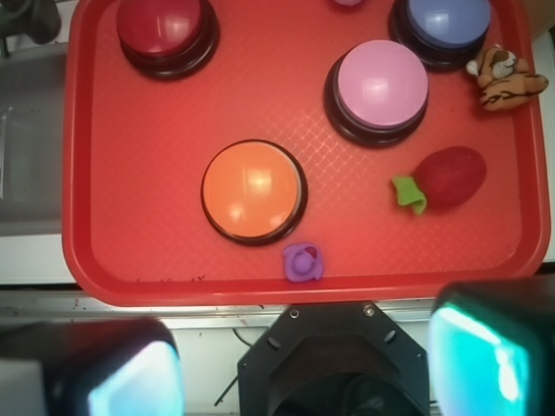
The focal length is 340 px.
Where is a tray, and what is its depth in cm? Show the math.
Location: (100, 273)
Edge pixels: (64, 137), (542, 137)
Apparent span = 542 - 64 = 478 px
Real span ~ 40.8 cm
Depth = focal length * real span / apparent span = 340 * 40.8 / 478 = 29.0 cm
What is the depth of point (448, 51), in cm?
27.3
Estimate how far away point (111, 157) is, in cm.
28.5
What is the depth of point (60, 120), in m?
0.287
